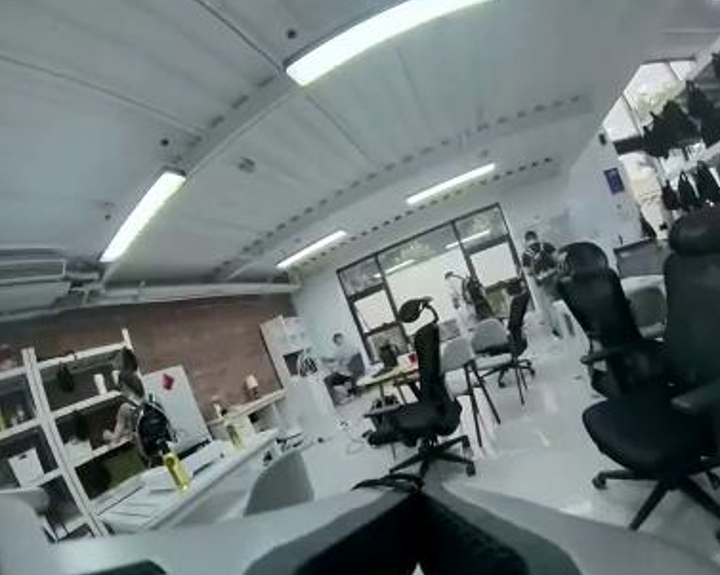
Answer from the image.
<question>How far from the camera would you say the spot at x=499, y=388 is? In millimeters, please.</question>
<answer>~2672 millimeters.</answer>
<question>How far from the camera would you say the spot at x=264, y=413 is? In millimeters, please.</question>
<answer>~4045 millimeters.</answer>
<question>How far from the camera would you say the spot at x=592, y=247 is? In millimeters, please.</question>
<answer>~1010 millimeters.</answer>
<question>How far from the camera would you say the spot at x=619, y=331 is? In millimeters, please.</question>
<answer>~906 millimeters.</answer>
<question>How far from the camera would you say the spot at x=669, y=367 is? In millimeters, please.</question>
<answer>~726 millimeters.</answer>
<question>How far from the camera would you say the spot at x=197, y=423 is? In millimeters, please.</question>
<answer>~2881 millimeters.</answer>
